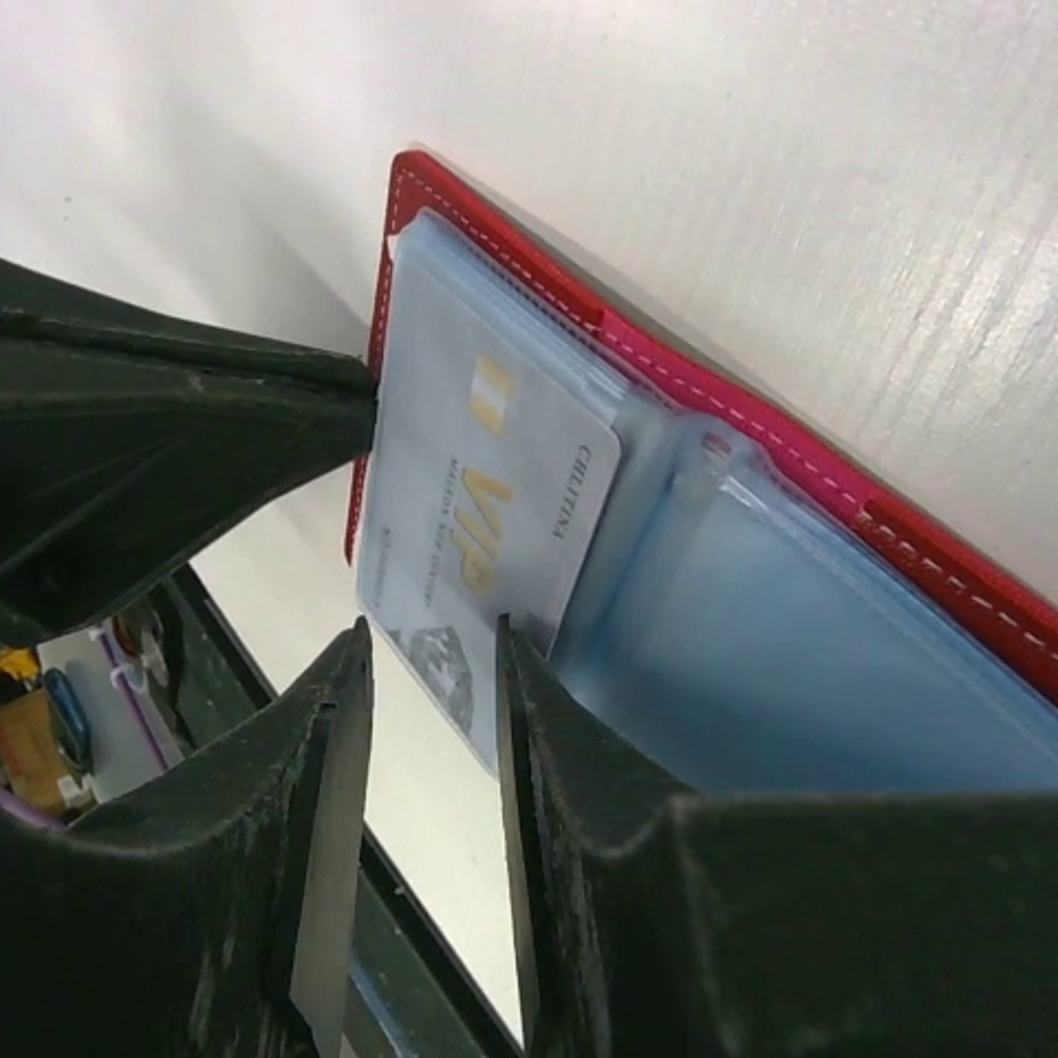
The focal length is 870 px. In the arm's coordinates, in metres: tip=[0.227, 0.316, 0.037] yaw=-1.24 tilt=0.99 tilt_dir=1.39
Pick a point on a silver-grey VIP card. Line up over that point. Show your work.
Silver-grey VIP card: at (494, 463)
Where the gripper would land: (492, 623)
Gap right in the picture: about 0.001 m
Gap up in the picture: about 0.031 m
Picture right, in the arm's axes = (cos(yaw), sin(yaw)) = (cos(-1.24), sin(-1.24)) = (0.325, -0.946)
Picture up, in the arm's axes = (-sin(yaw), cos(yaw)) = (0.946, 0.325)
Move = gap right * picture right + gap up * picture up = 0.001 * (0.325, -0.946) + 0.031 * (0.946, 0.325) = (0.030, 0.009) m
Goal = tip + move = (0.227, 0.316) + (0.030, 0.009) = (0.257, 0.325) m
Length of the move = sqrt(0.030^2 + 0.009^2) = 0.031 m
Lined up to begin with (within 0.02 m)? 0.031 >= 0.02, so no
